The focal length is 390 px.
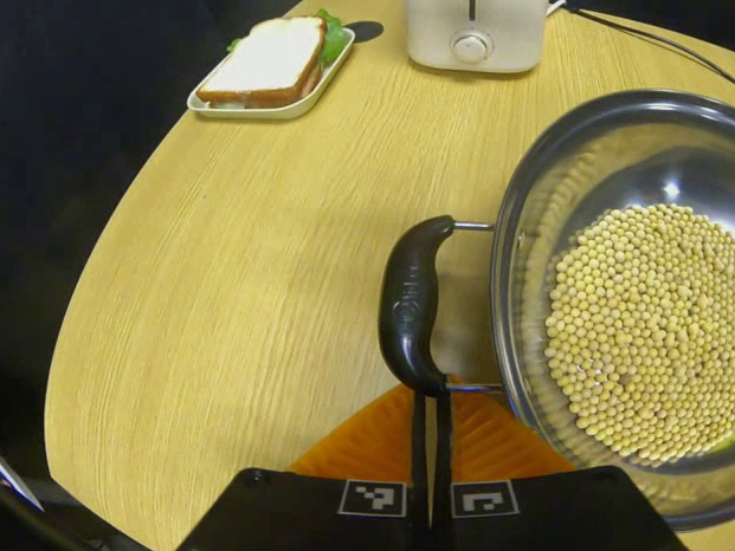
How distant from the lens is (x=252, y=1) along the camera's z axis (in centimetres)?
44.6

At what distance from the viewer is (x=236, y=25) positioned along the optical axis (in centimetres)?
49.4

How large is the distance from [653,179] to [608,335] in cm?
12.0

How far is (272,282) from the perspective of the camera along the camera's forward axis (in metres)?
0.228

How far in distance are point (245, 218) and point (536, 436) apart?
22.7 centimetres

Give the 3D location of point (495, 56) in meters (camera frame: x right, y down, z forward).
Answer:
(0.096, -0.198, 0.241)

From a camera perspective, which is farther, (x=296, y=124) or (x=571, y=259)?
(x=296, y=124)

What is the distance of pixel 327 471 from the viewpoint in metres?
0.094

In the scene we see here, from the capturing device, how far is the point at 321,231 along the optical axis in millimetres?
237

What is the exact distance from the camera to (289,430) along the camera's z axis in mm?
189

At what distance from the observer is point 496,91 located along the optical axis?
10.42 inches

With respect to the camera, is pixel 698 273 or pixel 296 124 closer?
pixel 698 273

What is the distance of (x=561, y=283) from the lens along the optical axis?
0.635ft

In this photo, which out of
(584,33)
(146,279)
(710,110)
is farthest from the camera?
(584,33)

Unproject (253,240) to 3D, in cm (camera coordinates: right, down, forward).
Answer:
(-7.6, -2.4, 24.3)

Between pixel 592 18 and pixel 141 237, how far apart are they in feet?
1.829

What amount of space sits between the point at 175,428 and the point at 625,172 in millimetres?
332

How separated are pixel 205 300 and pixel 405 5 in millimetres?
289

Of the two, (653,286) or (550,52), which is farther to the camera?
(550,52)

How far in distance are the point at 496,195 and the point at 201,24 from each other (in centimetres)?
60.3

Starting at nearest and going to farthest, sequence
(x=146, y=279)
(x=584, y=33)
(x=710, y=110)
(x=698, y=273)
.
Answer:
(x=710, y=110) → (x=698, y=273) → (x=146, y=279) → (x=584, y=33)

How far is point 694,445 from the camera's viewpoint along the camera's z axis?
132 mm

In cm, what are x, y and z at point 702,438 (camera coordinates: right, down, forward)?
(17.5, 11.7, 13.1)
